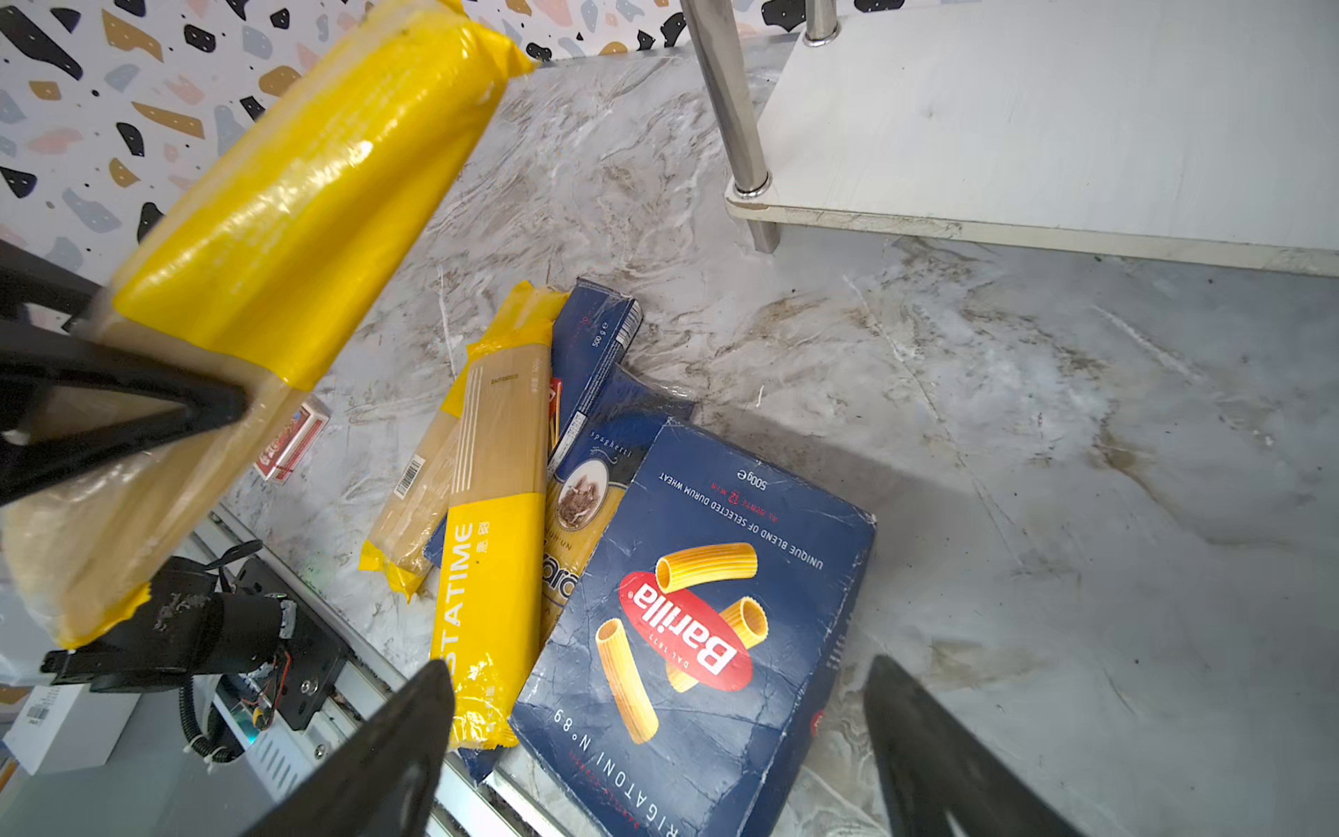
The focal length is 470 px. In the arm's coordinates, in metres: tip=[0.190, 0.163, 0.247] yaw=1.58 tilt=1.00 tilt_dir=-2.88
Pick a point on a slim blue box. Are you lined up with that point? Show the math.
Slim blue box: at (602, 330)
Where the gripper would land if it went straight down: (785, 685)
Gap right in the picture ≈ -0.132 m
Gap up in the picture ≈ 0.259 m
Picture right, in the arm's axes = (cos(yaw), sin(yaw)) = (cos(1.58), sin(1.58)) = (-0.009, 1.000)
Picture up, in the arm's axes = (-sin(yaw), cos(yaw)) = (-1.000, -0.009)
Move = gap right × picture right + gap up × picture up = -0.132 × (-0.009, 1.000) + 0.259 × (-1.000, -0.009) = (-0.258, -0.134) m
Target = tip + move = (0.190, 0.163) + (-0.258, -0.134) = (-0.068, 0.029) m
Length of the move = √((-0.258)² + (-0.134)²) = 0.291 m
Lined up (within 0.02 m)? 0.291 ≥ 0.02, so no
